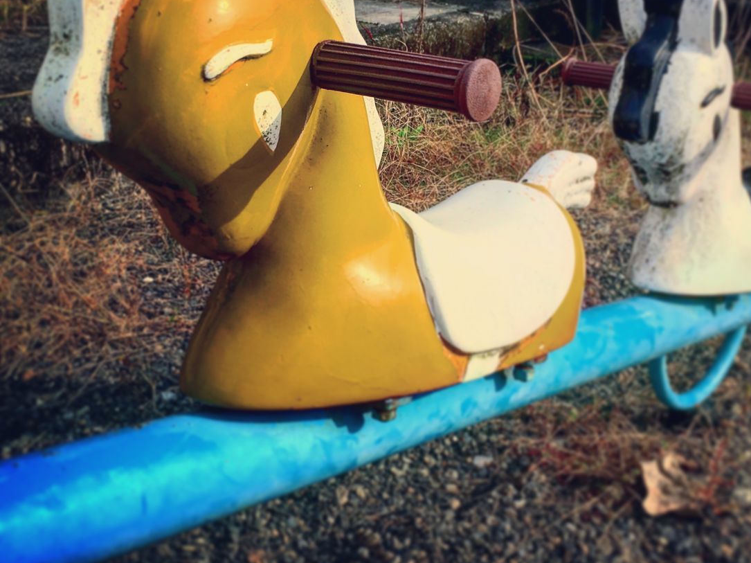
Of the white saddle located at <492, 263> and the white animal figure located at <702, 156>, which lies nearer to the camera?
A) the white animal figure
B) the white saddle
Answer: B
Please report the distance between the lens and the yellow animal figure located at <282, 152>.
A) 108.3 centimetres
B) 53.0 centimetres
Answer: A
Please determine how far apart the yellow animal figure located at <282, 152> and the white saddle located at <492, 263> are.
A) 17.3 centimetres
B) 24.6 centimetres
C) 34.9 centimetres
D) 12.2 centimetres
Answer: B
